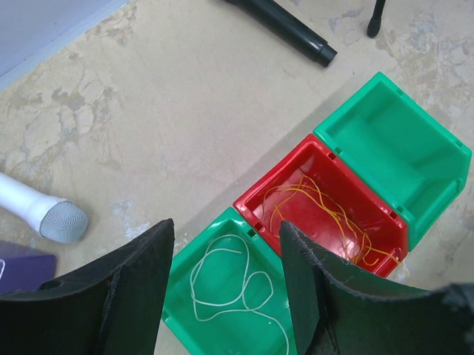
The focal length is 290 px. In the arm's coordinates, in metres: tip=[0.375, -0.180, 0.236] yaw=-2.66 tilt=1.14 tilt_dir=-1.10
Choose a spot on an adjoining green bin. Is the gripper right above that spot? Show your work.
Adjoining green bin: pixel (405, 155)
Where the gripper would land: (230, 250)
Offset right in the image ≈ 0.239 m
Offset up in the image ≈ 0.125 m
Image right, in the arm's axes = (cos(yaw), sin(yaw)) = (cos(-2.66), sin(-2.66)) = (-0.886, -0.463)
Image up, in the arm's axes = (-sin(yaw), cos(yaw)) = (0.463, -0.886)
Move = offset right · image right + offset up · image up = 0.239 · (-0.886, -0.463) + 0.125 · (0.463, -0.886) = (-0.154, -0.221) m
Target = tip + move = (0.375, -0.180) + (-0.154, -0.221) = (0.221, -0.401) m
Distance to move = √((-0.154)² + (-0.221)²) = 0.269 m
Lined up (within 0.02 m)? 0.269 ≥ 0.02, so no
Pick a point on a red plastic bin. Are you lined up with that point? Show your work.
Red plastic bin: pixel (312, 159)
Where the gripper would land: (230, 250)
Offset right in the image ≈ 0.094 m
Offset up in the image ≈ 0.100 m
Image right, in the arm's axes = (cos(yaw), sin(yaw)) = (cos(-2.66), sin(-2.66)) = (-0.886, -0.463)
Image up, in the arm's axes = (-sin(yaw), cos(yaw)) = (0.463, -0.886)
Move = offset right · image right + offset up · image up = 0.094 · (-0.886, -0.463) + 0.100 · (0.463, -0.886) = (-0.037, -0.132) m
Target = tip + move = (0.375, -0.180) + (-0.037, -0.132) = (0.338, -0.312) m
Distance to move = √((-0.037)² + (-0.132)²) = 0.137 m
Lined up (within 0.02 m)? 0.137 ≥ 0.02, so no
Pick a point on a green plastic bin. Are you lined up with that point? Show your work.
Green plastic bin: pixel (239, 332)
Where the gripper would land: (230, 250)
Offset right in the image ≈ 0.010 m
Offset up in the image ≈ -0.092 m
Image right, in the arm's axes = (cos(yaw), sin(yaw)) = (cos(-2.66), sin(-2.66)) = (-0.886, -0.463)
Image up, in the arm's axes = (-sin(yaw), cos(yaw)) = (0.463, -0.886)
Move = offset right · image right + offset up · image up = 0.010 · (-0.886, -0.463) + (-0.092) · (0.463, -0.886) = (-0.051, 0.077) m
Target = tip + move = (0.375, -0.180) + (-0.051, 0.077) = (0.324, -0.103) m
Distance to move = √((-0.051)² + 0.077²) = 0.092 m
Lined up (within 0.02 m)? 0.092 ≥ 0.02, so no
